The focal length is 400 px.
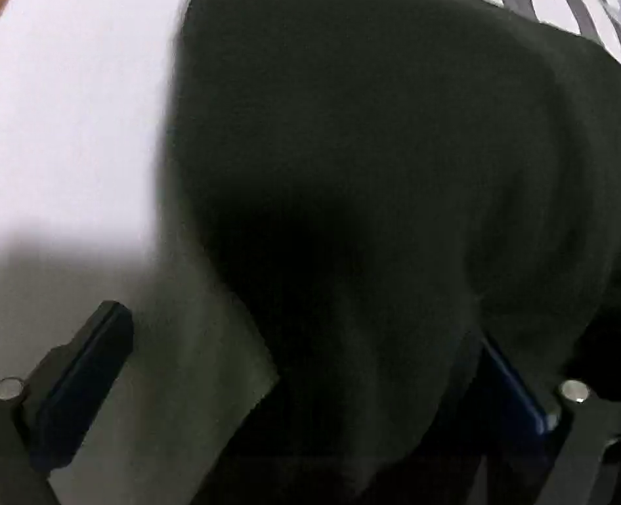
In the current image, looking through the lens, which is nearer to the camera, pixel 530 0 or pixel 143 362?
pixel 143 362

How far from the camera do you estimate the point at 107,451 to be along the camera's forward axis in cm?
11.8

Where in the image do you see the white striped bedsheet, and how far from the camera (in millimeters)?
[93,34], 141 millimeters

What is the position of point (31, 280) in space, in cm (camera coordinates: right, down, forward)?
(-9.8, 1.4, 11.9)

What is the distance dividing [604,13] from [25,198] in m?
0.605

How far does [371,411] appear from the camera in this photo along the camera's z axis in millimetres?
103

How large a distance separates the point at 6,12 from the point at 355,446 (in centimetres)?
23.0

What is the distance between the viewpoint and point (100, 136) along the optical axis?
0.449 feet

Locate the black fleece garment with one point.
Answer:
(402,165)

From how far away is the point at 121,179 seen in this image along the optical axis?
0.138m

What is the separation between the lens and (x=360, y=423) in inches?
4.00

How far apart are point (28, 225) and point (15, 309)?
3.1 cm

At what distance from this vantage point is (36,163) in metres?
0.124

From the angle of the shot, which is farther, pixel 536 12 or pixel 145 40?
pixel 536 12

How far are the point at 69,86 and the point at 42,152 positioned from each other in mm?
32

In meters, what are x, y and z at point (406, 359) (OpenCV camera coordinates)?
(0.026, 0.029, 0.105)

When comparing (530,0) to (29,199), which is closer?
(29,199)

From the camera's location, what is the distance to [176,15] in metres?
0.157

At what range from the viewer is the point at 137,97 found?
14.4 centimetres
